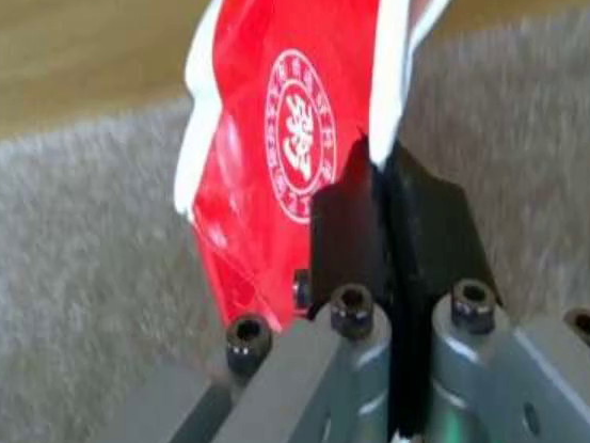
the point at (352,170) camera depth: 12 centimeters
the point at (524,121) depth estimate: 22 centimeters
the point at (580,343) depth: 8 centimeters
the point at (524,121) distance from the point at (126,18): 19 centimeters
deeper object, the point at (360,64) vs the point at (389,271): the point at (360,64)
